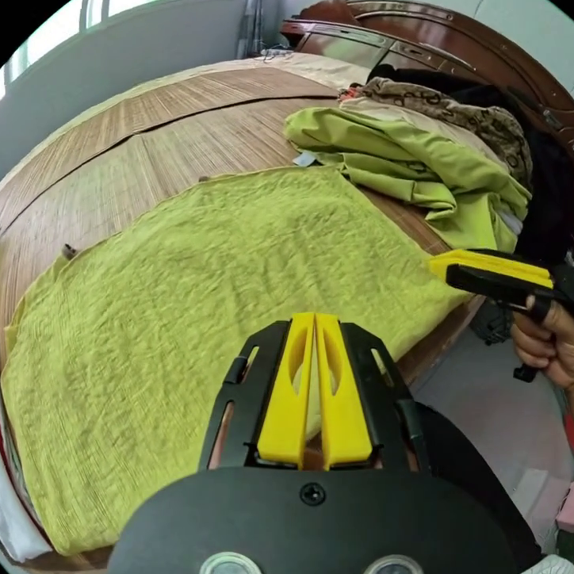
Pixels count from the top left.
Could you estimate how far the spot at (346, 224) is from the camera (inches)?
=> about 12in
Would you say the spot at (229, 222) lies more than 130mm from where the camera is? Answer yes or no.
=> yes
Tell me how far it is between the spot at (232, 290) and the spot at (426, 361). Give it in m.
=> about 0.26m
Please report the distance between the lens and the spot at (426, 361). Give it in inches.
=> about 10in
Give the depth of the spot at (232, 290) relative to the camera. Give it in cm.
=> about 25cm
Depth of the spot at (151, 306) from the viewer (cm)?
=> about 24cm
